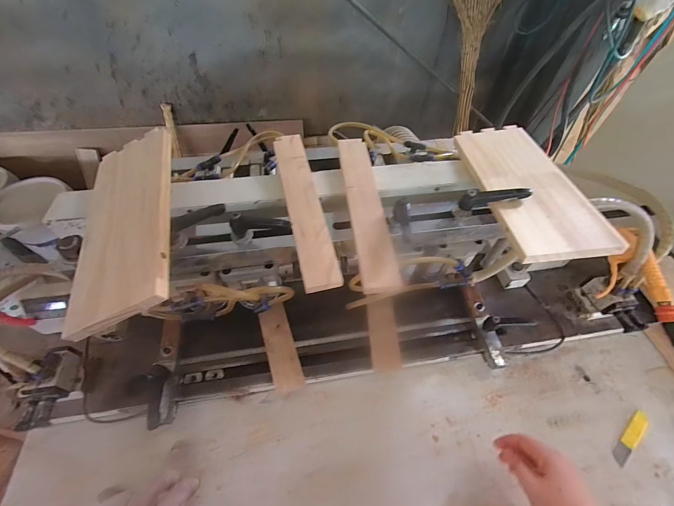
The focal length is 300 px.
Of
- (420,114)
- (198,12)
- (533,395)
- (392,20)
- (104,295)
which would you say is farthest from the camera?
(420,114)

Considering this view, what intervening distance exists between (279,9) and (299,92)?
0.35 metres

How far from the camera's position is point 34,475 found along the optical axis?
40.3cm

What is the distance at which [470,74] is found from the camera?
148.3 cm

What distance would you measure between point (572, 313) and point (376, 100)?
1591mm

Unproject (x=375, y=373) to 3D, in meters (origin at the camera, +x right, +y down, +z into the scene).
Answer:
(0.065, 0.201, 0.502)

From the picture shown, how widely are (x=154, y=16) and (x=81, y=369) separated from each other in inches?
57.69

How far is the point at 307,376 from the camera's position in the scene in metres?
0.49

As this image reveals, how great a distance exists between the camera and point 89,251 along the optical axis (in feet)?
1.18

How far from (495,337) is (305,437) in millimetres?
353

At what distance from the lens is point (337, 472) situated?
44.2 centimetres

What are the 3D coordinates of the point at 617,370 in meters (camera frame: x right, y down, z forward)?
(0.512, 0.214, 0.549)

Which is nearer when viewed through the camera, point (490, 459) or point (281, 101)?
point (490, 459)

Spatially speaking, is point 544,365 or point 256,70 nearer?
point 544,365

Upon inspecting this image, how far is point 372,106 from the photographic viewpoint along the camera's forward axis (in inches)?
70.75

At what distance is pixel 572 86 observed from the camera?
4.275 feet

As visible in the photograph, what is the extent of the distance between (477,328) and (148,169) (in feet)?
1.89

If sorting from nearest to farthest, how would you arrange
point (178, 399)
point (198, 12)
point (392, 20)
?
point (178, 399) → point (198, 12) → point (392, 20)

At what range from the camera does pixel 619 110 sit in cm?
79.3

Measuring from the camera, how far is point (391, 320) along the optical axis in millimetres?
528

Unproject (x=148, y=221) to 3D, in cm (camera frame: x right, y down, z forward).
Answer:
(-22.5, -3.7, 35.9)

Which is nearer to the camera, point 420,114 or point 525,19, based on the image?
point 525,19

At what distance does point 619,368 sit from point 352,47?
66.05 inches
